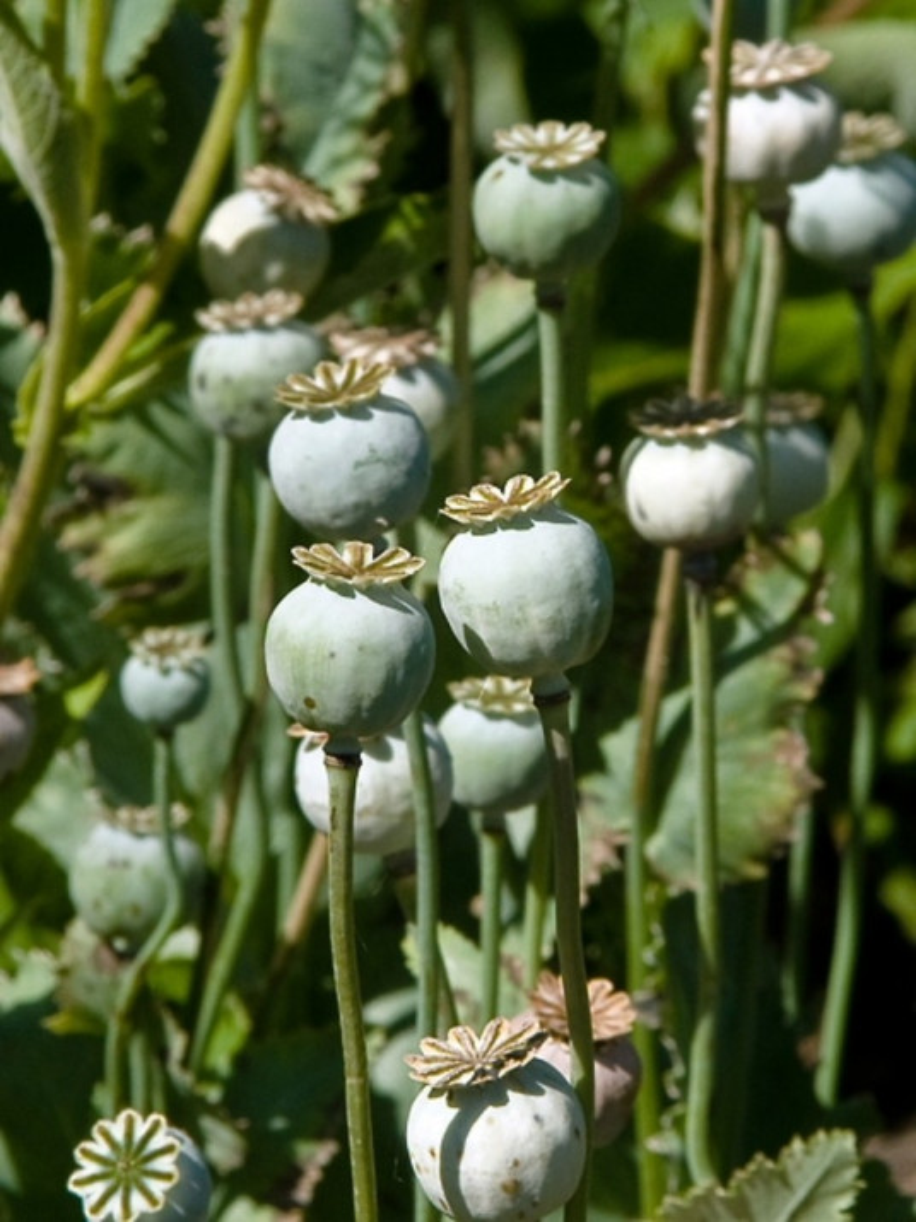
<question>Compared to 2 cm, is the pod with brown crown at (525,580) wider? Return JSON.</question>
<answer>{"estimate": true}</answer>
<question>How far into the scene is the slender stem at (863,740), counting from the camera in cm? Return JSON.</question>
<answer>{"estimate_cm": 123.0}</answer>
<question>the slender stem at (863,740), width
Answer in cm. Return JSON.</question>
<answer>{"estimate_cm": 0.8}</answer>
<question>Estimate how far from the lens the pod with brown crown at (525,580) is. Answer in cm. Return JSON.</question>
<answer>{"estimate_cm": 81.1}</answer>
